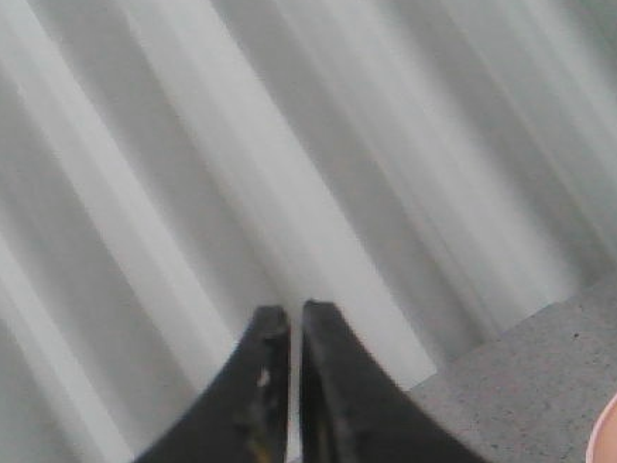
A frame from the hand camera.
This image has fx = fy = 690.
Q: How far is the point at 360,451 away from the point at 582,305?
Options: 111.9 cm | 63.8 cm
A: 63.8 cm
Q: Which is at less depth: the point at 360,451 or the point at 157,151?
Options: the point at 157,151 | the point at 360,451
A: the point at 360,451
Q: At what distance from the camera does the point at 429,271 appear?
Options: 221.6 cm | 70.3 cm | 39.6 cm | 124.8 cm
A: 70.3 cm
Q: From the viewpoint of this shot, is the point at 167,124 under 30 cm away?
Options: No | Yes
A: No
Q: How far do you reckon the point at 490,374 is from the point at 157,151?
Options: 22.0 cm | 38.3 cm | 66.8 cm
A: 38.3 cm
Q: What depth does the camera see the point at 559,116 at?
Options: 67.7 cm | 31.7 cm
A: 67.7 cm
